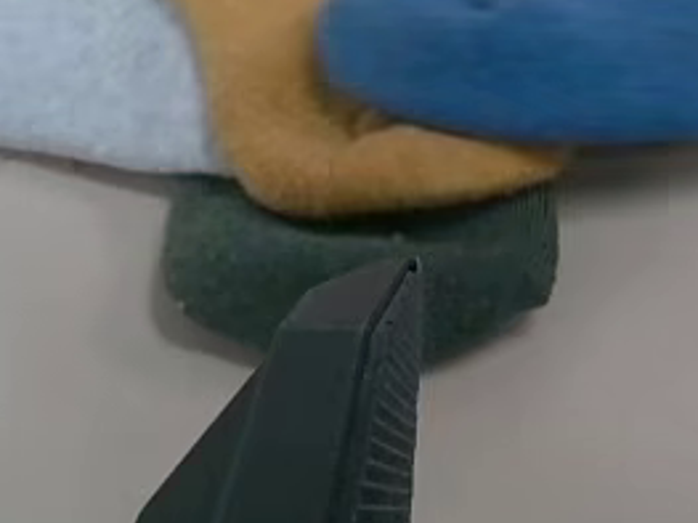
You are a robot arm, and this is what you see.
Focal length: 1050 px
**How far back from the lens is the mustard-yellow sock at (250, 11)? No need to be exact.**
Around 258 millimetres.

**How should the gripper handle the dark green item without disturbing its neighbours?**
Pinch its exposed lower edge gently and draw it slowly away from the items resting against it.

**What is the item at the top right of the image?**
A blue fabric item, possibly a sock.

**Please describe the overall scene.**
Several soft fabric items, which appear to be socks, lie close together on a plain, pale surface, some of them overlapping. Their colours are light grey-blue, mustard-tan, blue and dark green. A dark gripper finger with a ridged side extends from the bottom of the view towards them.

